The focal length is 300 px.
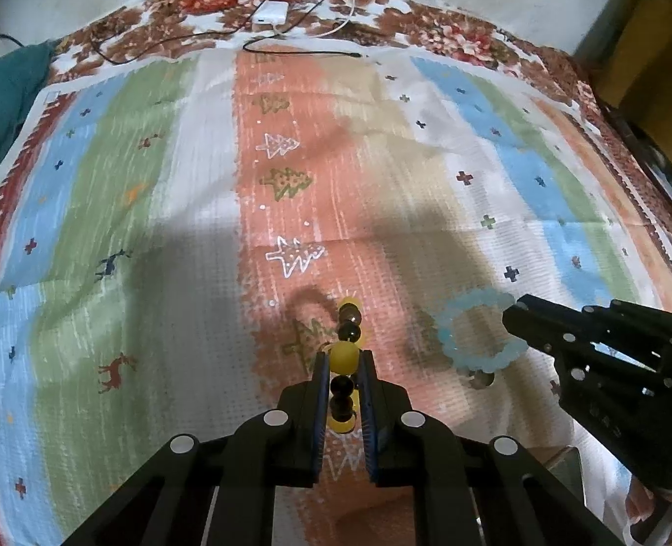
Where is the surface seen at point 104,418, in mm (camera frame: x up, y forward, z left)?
(-93, 138, 154)

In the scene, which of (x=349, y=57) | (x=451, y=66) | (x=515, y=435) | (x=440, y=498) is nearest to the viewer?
(x=440, y=498)

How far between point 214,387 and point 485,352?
0.649ft

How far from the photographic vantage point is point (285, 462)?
0.06 m

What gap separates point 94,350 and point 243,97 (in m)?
0.31

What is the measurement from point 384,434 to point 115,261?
0.22m

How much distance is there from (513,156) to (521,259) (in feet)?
0.59

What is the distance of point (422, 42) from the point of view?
52.0 centimetres

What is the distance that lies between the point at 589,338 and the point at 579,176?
18.62 inches

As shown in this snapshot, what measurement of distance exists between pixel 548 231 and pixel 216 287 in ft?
1.15

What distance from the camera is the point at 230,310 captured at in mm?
194

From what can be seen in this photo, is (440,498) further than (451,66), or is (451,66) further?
(451,66)

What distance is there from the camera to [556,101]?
61.6 cm

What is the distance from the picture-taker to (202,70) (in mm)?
334

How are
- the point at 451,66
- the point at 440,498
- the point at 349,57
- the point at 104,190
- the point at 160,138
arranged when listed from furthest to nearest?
the point at 451,66 → the point at 349,57 → the point at 160,138 → the point at 104,190 → the point at 440,498

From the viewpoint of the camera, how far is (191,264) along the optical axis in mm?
202

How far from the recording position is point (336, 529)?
0.442ft

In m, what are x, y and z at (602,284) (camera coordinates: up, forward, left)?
(-0.010, 0.281, -0.346)

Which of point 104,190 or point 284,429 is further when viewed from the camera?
point 104,190

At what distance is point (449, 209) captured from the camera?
0.27 meters

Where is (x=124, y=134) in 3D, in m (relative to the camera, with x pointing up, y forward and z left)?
(0.163, 0.260, 0.244)

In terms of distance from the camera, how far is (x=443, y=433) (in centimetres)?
6.7

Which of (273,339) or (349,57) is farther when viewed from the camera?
(349,57)
